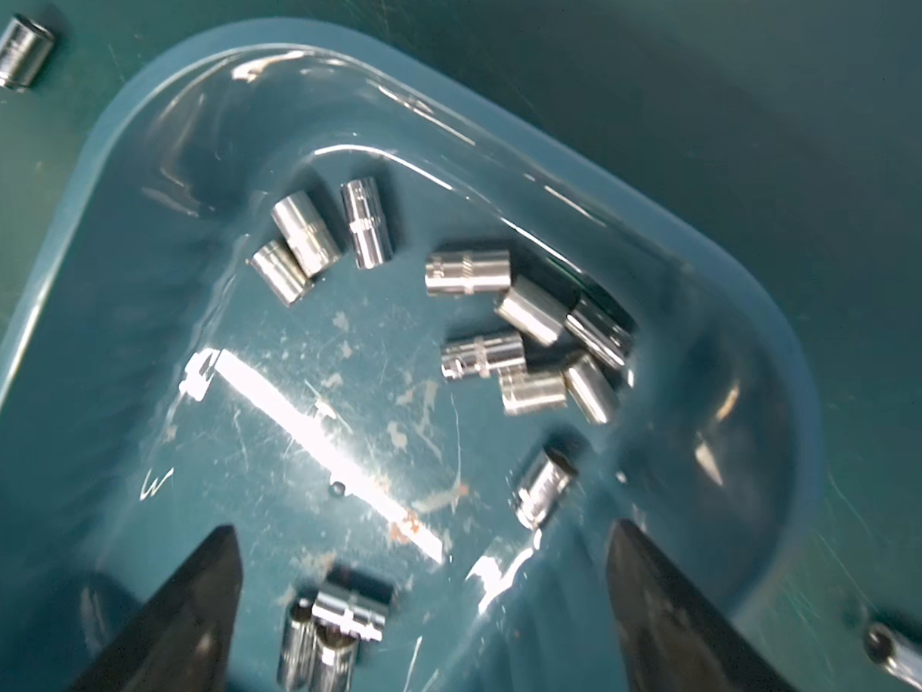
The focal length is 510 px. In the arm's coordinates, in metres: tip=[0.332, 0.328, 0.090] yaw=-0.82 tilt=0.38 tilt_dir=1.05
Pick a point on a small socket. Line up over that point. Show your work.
Small socket: at (295, 215)
Where the gripper would land: (439, 426)
Error right in the picture ≈ -0.045 m
Error up in the picture ≈ 0.064 m
Picture right, in the arm's axes = (cos(yaw), sin(yaw)) = (cos(-0.82), sin(-0.82)) = (0.682, -0.731)
Picture up, in the arm's axes = (-sin(yaw), cos(yaw)) = (0.731, 0.682)
Move = error right * picture right + error up * picture up = -0.045 * (0.682, -0.731) + 0.064 * (0.731, 0.682) = (0.016, 0.077) m
Target = tip + move = (0.332, 0.328) + (0.016, 0.077) = (0.348, 0.405) m
Length of the move = sqrt(0.016^2 + 0.077^2) = 0.079 m
Lined up before the move (within 0.02 m)? 0.079 >= 0.02, so no
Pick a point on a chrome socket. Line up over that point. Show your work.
Chrome socket: at (456, 272)
Where the gripper would land: (439, 426)
Error right in the picture ≈ 0.005 m
Error up in the picture ≈ 0.049 m
Picture right, in the arm's axes = (cos(yaw), sin(yaw)) = (cos(-0.82), sin(-0.82)) = (0.682, -0.731)
Picture up, in the arm's axes = (-sin(yaw), cos(yaw)) = (0.731, 0.682)
Move = error right * picture right + error up * picture up = 0.005 * (0.682, -0.731) + 0.049 * (0.731, 0.682) = (0.039, 0.030) m
Target = tip + move = (0.332, 0.328) + (0.039, 0.030) = (0.371, 0.358) m
Length of the move = sqrt(0.039^2 + 0.030^2) = 0.049 m
Lined up before the move (within 0.02 m)? 0.049 >= 0.02, so no
